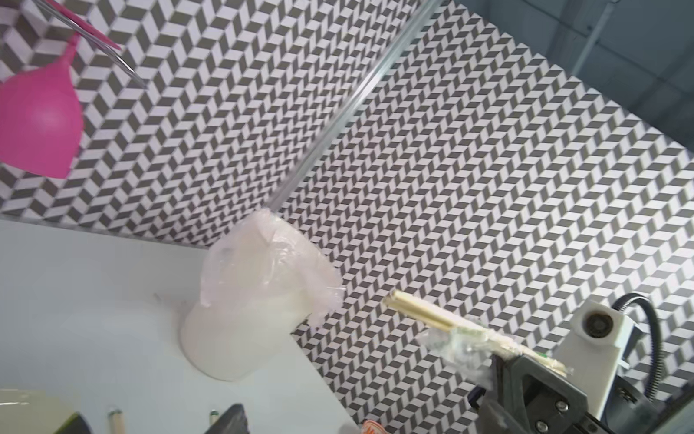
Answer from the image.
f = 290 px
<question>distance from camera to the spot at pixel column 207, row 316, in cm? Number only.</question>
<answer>45.5</answer>
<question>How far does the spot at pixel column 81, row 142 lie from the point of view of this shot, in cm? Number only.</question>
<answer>48.0</answer>
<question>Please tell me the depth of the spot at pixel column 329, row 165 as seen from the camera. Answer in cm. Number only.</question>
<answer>86.6</answer>
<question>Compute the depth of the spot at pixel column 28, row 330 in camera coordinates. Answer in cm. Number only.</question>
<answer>36.2</answer>
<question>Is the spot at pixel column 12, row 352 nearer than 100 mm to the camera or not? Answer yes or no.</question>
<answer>No.</answer>
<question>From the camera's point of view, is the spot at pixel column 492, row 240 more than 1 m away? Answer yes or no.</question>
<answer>No.</answer>
